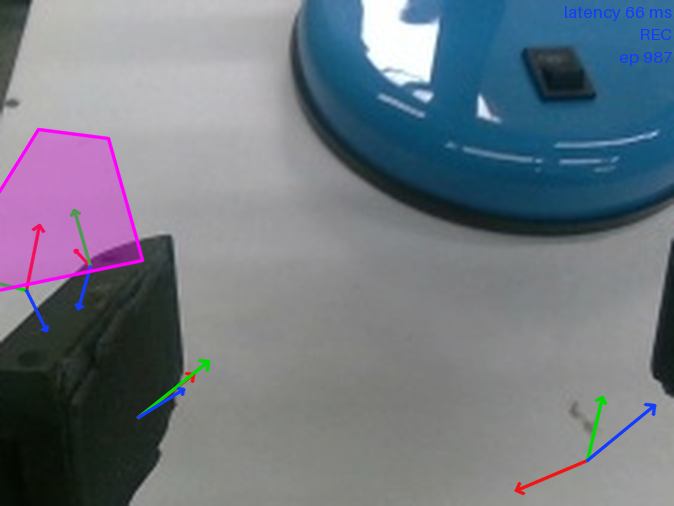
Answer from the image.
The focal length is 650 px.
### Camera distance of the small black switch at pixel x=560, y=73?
Around 17.7 centimetres

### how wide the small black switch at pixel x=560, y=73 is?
Around 1.4 centimetres

